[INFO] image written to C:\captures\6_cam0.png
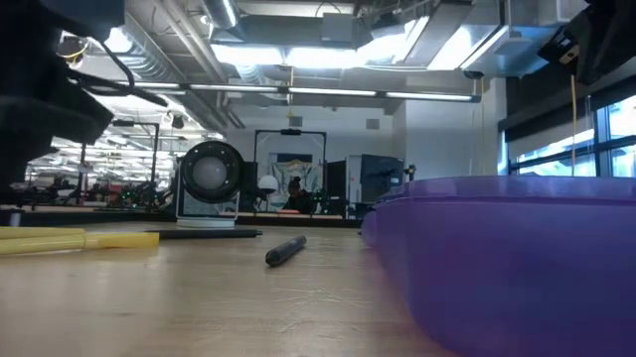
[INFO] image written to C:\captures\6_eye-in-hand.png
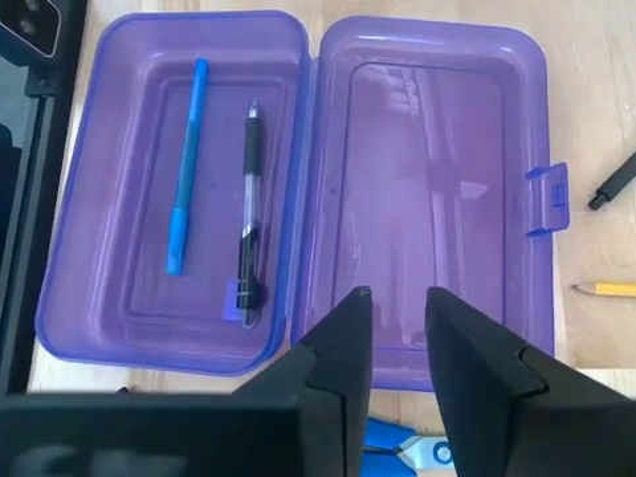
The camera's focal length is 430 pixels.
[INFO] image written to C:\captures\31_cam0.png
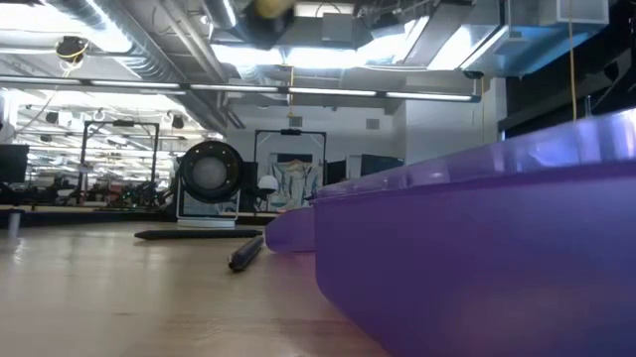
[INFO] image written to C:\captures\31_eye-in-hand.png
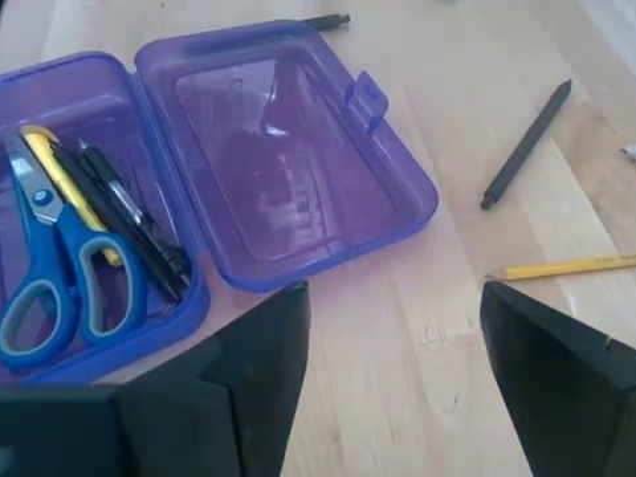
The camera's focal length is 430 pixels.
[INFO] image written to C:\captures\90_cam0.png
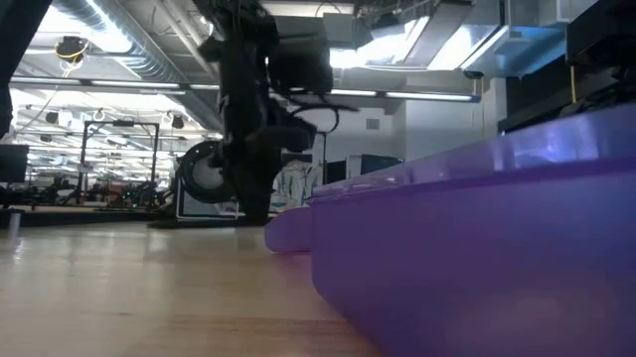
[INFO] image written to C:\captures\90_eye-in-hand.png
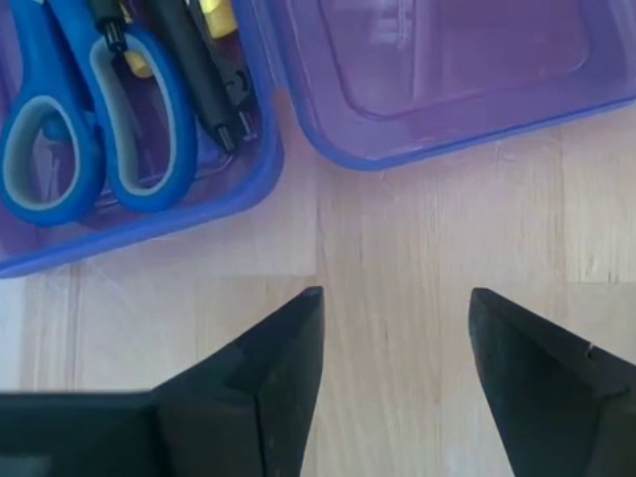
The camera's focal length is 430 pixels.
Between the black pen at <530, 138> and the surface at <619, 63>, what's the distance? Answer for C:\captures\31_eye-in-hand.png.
Approx. 131 mm
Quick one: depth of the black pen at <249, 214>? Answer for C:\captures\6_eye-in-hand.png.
Approx. 272 mm
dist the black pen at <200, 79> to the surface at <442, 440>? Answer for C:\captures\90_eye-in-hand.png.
Approx. 155 mm
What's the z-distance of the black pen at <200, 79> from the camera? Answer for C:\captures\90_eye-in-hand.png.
Approx. 154 mm
